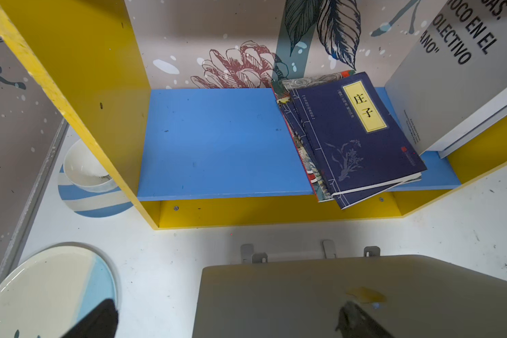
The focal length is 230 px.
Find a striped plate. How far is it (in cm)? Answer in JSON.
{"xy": [102, 204], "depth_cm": 46.1}
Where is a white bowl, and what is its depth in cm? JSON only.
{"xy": [88, 175], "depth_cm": 46.8}
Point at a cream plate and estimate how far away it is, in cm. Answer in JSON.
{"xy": [56, 286], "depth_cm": 39.0}
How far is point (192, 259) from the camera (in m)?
0.426
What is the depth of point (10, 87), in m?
0.470
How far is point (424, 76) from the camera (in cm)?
35.3
